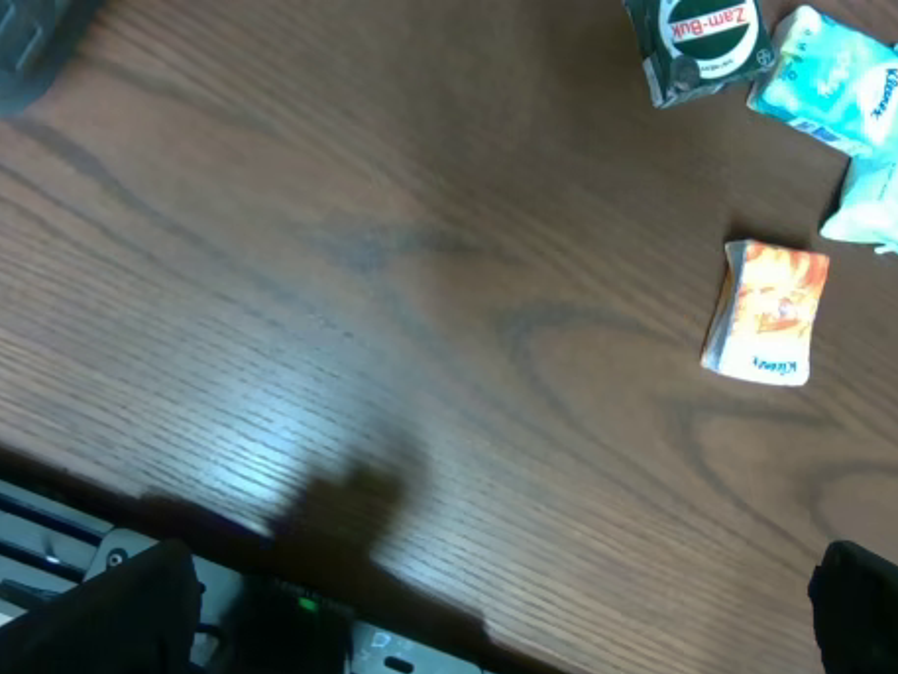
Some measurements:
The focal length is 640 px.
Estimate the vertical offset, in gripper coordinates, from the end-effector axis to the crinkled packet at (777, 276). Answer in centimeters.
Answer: Down by 3.8 centimeters
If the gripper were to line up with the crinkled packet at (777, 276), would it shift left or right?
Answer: Right
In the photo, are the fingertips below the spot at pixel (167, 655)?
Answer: No
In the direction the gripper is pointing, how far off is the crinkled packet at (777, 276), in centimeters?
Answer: 25.0 centimeters
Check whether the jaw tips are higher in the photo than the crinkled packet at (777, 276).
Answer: No
